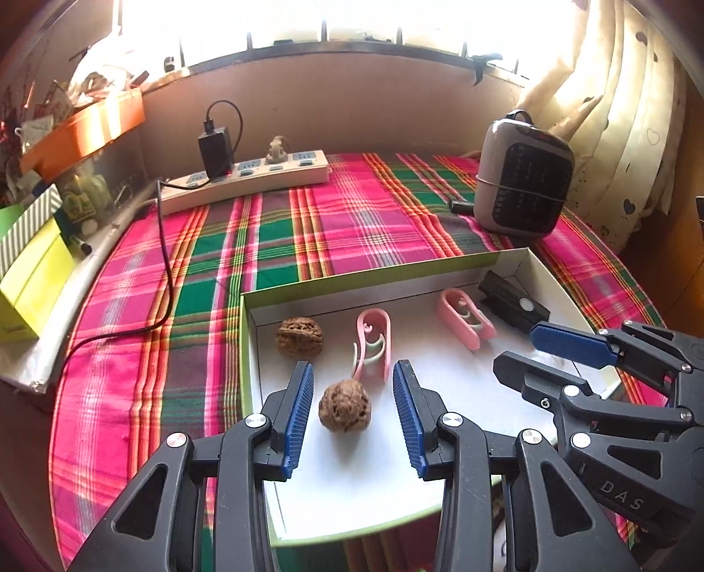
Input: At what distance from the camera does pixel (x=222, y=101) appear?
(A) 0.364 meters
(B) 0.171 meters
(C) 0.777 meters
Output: A
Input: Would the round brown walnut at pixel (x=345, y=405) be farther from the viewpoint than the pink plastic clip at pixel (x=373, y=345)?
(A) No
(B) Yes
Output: A
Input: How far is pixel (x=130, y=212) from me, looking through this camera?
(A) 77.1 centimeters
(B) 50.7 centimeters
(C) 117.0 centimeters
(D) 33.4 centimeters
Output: D
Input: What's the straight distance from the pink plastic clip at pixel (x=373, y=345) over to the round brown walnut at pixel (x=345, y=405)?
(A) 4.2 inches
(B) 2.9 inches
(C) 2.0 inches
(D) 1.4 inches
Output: C
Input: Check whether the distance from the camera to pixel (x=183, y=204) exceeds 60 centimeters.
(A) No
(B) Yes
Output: A
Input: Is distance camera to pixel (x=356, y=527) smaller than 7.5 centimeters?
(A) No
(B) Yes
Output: A
